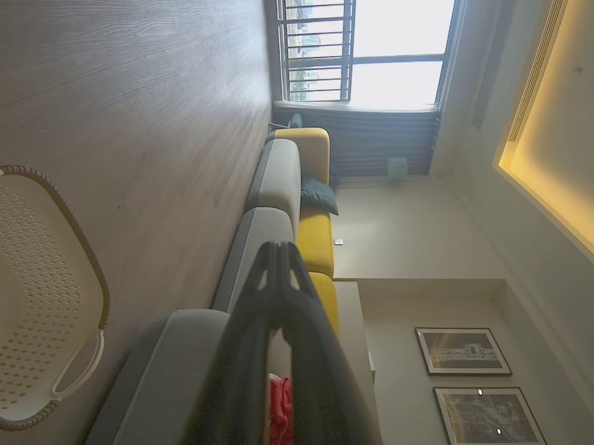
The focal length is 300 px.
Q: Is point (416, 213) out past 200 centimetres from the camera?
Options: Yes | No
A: Yes
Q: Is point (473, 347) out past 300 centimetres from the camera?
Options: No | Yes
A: No
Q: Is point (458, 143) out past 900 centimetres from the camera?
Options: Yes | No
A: No
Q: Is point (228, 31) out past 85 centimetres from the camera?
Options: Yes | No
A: Yes
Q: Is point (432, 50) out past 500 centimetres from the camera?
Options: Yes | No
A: No
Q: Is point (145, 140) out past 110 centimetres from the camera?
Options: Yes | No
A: No
